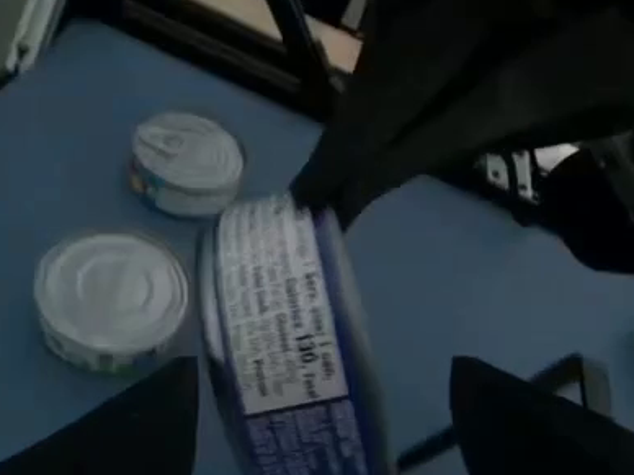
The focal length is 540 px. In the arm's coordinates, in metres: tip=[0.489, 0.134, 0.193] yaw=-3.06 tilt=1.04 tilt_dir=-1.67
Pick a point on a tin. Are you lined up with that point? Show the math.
Tin: at (278, 359)
Spot straight below the gripper: (325, 378)
Error right in the image ≈ -0.010 m
Error up in the image ≈ 0.003 m
Image right, in the arm's axes = (cos(yaw), sin(yaw)) = (cos(-3.06), sin(-3.06)) = (-0.997, -0.082)
Image up, in the arm's axes = (-sin(yaw), cos(yaw)) = (0.082, -0.997)
Move = error right × image right + error up × image up = -0.010 × (-0.997, -0.082) + 0.003 × (0.082, -0.997) = (0.010, -0.002) m
New position = tip + move = (0.489, 0.134) + (0.010, -0.002) = (0.499, 0.132) m
Distance to move = √(0.010² + (-0.002)²) = 0.010 m
Lined up (within 0.02 m)? 0.010 < 0.02, so yes
